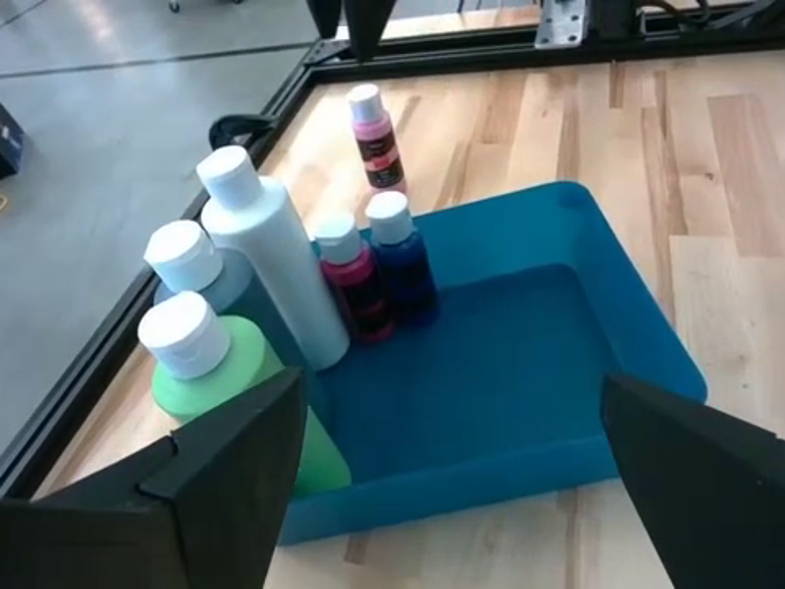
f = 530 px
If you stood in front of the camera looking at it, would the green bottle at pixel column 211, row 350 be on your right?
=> yes
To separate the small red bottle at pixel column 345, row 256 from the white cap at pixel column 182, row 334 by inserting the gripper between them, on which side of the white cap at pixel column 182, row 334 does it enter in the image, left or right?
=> right
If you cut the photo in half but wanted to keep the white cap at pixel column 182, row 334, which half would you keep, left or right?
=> left
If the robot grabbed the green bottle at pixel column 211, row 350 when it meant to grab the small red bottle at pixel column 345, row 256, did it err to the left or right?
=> left
